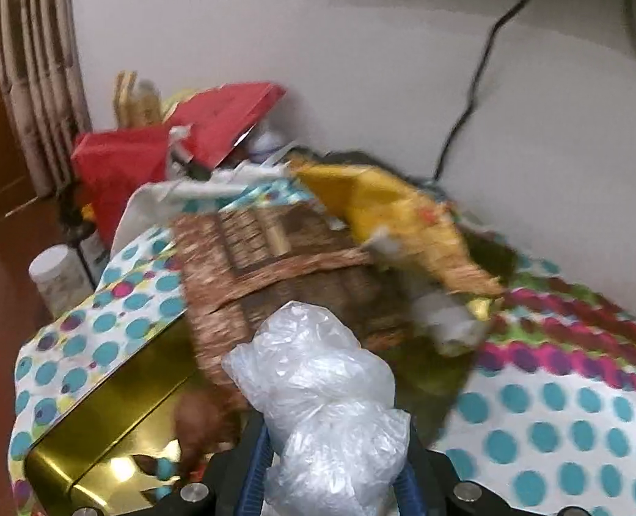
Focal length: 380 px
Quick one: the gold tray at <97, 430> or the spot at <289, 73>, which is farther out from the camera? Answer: spot at <289, 73>
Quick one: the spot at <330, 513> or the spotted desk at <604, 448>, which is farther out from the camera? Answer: spotted desk at <604, 448>
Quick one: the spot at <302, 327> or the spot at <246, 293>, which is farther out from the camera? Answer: spot at <246, 293>
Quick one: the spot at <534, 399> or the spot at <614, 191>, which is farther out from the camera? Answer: spot at <614, 191>
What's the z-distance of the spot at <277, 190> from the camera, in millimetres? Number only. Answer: 447
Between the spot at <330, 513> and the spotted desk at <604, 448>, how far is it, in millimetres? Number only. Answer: 233
